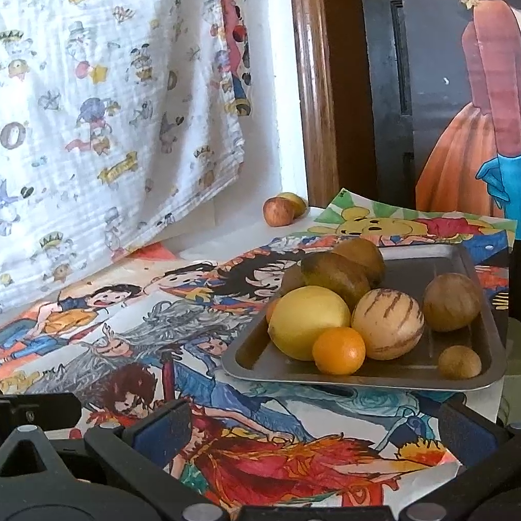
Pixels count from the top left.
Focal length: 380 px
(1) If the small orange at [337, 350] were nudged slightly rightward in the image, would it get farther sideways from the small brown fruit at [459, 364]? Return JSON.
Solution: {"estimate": "no"}
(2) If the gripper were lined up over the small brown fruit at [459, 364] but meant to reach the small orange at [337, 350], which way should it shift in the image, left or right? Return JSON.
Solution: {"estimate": "left"}
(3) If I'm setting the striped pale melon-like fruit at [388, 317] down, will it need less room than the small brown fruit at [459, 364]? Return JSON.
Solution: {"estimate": "no"}
